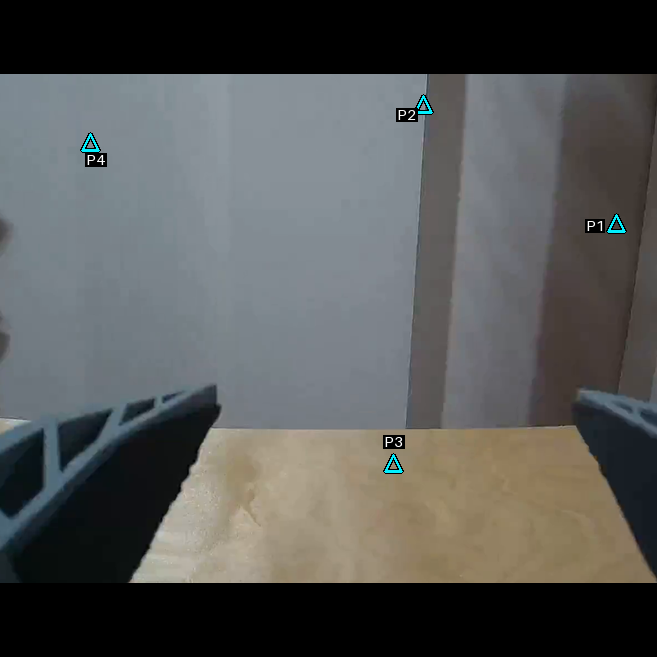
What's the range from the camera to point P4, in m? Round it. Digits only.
1.5
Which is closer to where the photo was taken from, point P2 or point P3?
point P3
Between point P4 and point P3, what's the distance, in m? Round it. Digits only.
1.4
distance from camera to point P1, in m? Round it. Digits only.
1.7
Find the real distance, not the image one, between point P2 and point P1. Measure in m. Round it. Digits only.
0.8
